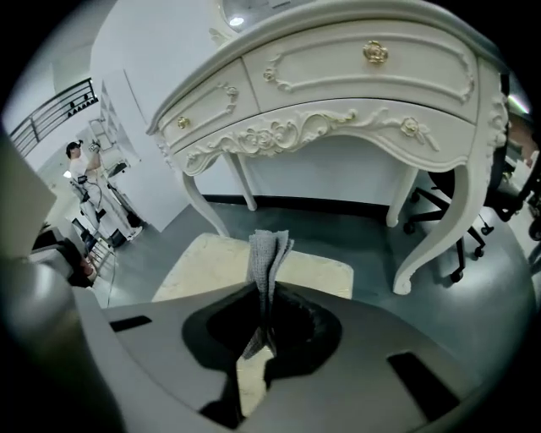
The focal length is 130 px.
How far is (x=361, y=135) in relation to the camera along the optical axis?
0.154m

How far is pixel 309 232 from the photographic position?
728 millimetres

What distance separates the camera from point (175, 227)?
121.2 cm

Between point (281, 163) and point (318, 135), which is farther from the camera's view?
point (281, 163)

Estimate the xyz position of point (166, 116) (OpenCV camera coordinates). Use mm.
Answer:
(-293, -291, 246)

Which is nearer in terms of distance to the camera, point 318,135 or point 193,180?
point 318,135

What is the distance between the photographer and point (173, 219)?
4.377 feet

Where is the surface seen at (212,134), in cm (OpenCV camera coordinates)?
(-14.2, -21.1, 27.0)

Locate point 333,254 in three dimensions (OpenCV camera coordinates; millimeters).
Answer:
(321, 186, 589)

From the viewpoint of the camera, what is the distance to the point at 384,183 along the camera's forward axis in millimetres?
510

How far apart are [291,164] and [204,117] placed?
1.730ft

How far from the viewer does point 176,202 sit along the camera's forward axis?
133.8cm

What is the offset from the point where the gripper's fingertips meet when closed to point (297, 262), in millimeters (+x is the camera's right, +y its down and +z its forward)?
(48, 13, 73)

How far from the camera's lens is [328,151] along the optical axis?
1.803ft

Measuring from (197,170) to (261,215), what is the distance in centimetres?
63.2

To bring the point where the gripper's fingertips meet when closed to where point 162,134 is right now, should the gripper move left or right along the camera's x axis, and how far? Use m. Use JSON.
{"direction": "left", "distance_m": 0.347}

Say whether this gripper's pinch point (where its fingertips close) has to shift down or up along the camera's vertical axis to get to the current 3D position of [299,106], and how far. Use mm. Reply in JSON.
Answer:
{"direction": "up", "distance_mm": 239}

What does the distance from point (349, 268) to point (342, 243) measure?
20.86 inches

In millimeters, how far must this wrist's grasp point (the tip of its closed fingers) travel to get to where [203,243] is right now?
211

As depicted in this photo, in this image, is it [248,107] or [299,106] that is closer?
[299,106]

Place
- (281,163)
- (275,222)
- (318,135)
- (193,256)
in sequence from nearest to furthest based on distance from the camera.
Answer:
(318,135), (193,256), (281,163), (275,222)

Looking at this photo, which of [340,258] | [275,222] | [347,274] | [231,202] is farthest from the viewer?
[231,202]

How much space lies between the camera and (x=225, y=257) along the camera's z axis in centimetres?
21.9

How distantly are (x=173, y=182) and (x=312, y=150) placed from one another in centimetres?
151.7

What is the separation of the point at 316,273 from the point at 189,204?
5.651ft

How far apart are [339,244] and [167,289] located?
28.00 inches

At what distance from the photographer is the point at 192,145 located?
0.306 meters
